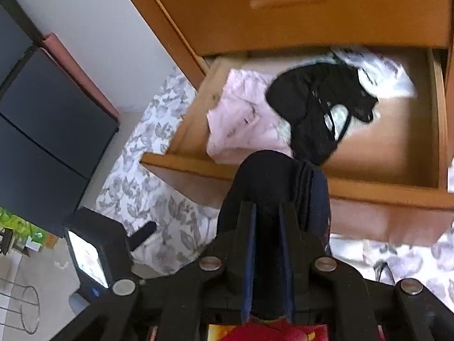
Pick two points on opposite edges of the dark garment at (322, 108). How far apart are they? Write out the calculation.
Actual size ≈ 12.3 cm
Edges: (295, 67), (342, 138)
Apparent size = √((342 − 295)² + (138 − 67)²) = 85 px
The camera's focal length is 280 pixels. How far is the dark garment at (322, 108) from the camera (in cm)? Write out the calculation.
Distance from the camera = focal length × actual size / apparent size = 280 × 12.3 / 85 = 40.5 cm
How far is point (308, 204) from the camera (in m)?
0.13
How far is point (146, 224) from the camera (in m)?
0.33
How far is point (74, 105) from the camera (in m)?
1.32
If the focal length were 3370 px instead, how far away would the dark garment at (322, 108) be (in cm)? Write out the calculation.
Distance from the camera = focal length × actual size / apparent size = 3370 × 12.3 / 85 = 487.7 cm
